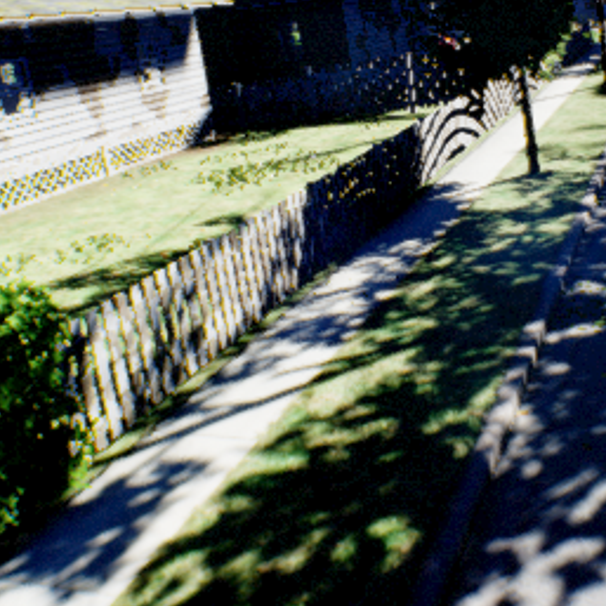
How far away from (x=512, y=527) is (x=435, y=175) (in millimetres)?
10688

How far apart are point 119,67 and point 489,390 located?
18.1 metres

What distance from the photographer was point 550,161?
47.9ft

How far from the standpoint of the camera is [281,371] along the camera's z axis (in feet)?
27.3

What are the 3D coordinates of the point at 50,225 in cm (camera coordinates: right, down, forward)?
(-531, -187, 1745)

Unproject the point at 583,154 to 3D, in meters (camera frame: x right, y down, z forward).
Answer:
(5.79, -3.03, 14.67)

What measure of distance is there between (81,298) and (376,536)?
7762mm

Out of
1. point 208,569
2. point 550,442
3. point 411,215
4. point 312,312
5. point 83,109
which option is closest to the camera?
point 208,569

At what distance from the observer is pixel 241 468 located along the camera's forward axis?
6.82m

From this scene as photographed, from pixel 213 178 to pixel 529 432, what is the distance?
1413cm

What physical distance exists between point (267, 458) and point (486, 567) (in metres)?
2.19

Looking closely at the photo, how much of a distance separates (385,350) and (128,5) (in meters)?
15.9

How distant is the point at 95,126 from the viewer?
21.3 metres

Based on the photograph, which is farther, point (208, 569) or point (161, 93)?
point (161, 93)

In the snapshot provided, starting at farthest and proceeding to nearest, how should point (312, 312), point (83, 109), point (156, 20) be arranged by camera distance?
point (156, 20) > point (83, 109) > point (312, 312)

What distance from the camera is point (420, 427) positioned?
6.74 meters

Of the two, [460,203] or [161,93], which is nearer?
[460,203]

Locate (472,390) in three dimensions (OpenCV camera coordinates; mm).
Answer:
(1586, 752, 7111)

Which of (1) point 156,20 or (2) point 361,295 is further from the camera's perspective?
(1) point 156,20

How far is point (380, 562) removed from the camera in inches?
213

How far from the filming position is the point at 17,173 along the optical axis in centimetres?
1946

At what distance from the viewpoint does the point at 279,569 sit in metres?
5.60

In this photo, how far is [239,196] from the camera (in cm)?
1691
